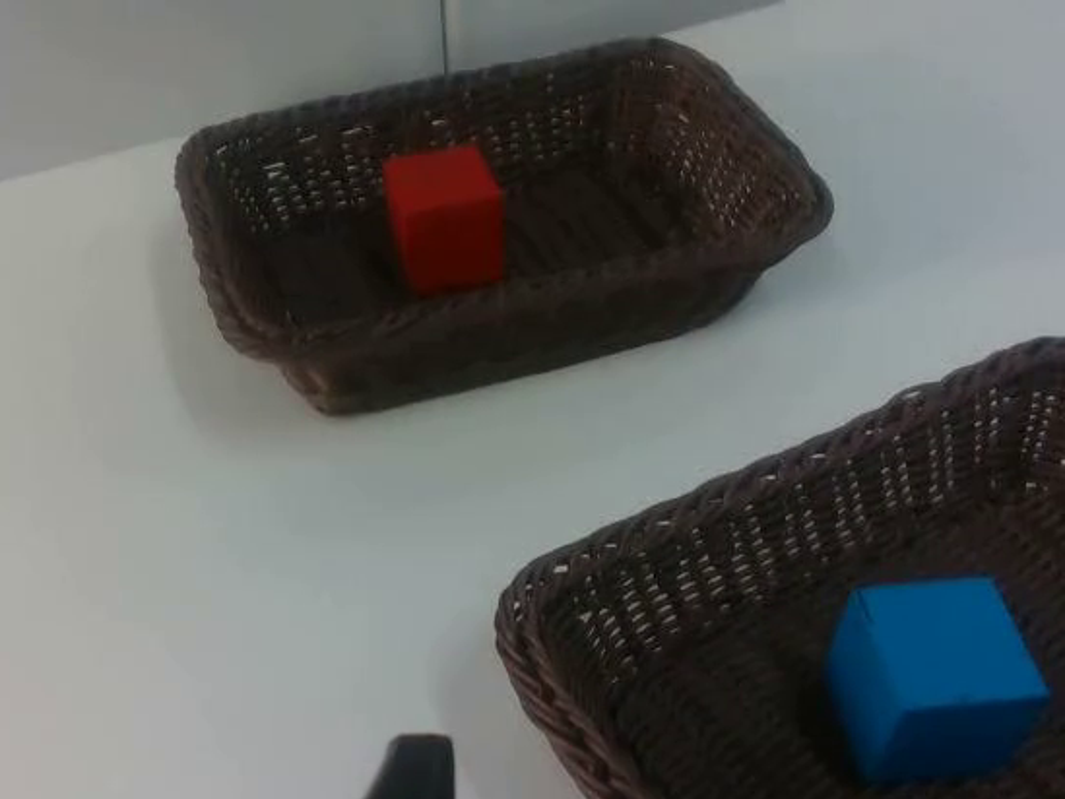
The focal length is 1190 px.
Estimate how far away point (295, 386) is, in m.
0.559
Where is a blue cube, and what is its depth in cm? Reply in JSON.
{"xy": [937, 689], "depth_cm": 38.9}
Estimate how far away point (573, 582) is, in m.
0.430
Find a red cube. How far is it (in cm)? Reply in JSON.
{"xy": [447, 202], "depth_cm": 56.8}
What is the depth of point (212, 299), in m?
0.523
